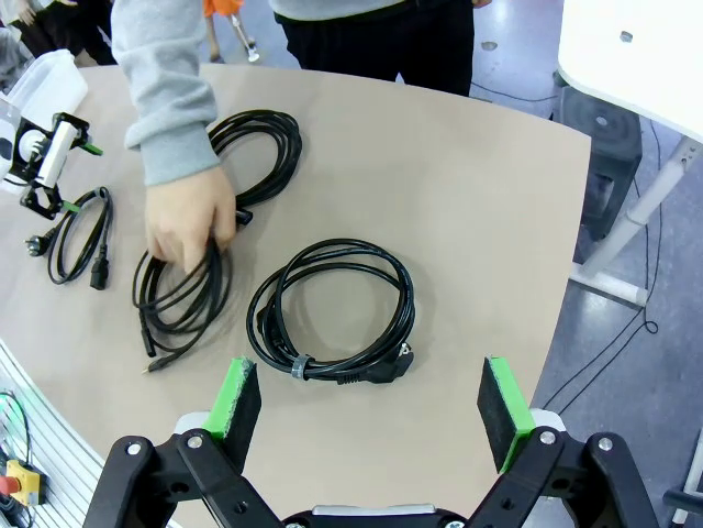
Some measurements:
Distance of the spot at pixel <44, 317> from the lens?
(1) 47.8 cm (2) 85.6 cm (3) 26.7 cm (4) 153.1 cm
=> 1
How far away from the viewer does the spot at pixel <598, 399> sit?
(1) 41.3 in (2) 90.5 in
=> 1
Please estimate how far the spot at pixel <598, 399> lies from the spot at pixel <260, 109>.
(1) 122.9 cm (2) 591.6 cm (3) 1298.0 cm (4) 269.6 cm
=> 1
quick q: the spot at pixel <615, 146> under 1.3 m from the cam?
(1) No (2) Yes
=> 2
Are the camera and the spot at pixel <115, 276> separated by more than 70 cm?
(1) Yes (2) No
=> 2
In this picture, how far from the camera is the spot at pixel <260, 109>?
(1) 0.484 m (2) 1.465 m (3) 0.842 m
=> 1
